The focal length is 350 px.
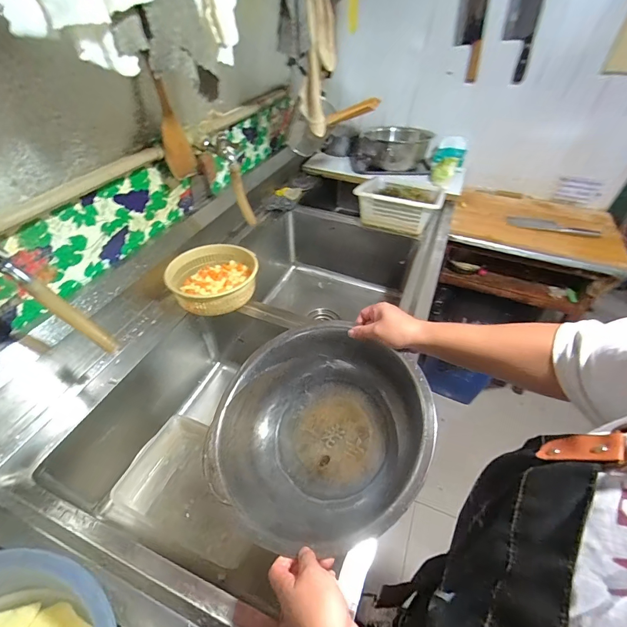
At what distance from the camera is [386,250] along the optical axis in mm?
1146

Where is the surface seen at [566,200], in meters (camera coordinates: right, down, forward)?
(0.964, -0.431, 1.318)

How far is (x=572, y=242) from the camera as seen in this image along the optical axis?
3.780ft

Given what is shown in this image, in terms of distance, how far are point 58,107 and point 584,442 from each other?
0.79 metres

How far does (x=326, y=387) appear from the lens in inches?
23.54

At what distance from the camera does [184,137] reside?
754 mm

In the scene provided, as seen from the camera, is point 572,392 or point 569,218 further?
point 569,218

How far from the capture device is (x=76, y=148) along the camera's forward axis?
0.59 metres

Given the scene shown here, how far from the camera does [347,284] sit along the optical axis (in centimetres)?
122.2

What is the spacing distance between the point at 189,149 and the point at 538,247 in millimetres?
1090

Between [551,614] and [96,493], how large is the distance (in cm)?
78.8

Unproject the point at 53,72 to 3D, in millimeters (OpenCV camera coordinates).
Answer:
(-397, -368, 529)

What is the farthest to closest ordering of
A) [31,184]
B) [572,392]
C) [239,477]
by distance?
[31,184] > [239,477] > [572,392]

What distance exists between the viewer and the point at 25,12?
32.0 cm

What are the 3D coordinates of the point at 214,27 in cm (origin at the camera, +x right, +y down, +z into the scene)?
(-15.0, -43.2, 52.3)

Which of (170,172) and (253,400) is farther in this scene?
(170,172)

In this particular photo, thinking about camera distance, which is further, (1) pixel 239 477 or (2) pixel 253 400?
(2) pixel 253 400

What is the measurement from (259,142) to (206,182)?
0.29 metres

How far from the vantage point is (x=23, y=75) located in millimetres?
493

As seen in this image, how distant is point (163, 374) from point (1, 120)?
1.838ft

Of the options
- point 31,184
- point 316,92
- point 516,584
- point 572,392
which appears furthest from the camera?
point 316,92

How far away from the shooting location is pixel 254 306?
819 mm

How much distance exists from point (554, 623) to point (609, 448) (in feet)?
0.37
